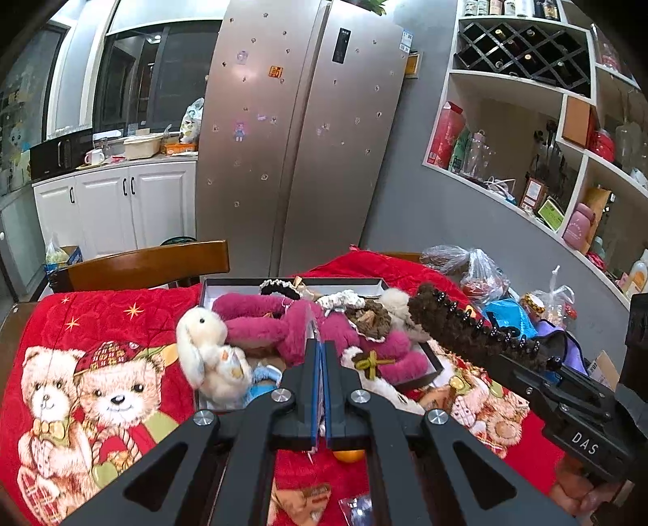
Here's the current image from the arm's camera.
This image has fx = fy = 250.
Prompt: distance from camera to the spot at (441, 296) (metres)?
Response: It's 0.165 metres away.

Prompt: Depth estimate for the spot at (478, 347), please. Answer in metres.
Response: About 0.143 metres from the camera.

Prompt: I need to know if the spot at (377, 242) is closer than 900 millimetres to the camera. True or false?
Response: false

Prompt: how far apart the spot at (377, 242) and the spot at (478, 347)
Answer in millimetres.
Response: It comes to 1278 millimetres.

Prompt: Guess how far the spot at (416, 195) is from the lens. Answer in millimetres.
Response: Roughly 1070 millimetres.

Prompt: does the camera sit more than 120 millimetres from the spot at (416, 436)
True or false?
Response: false

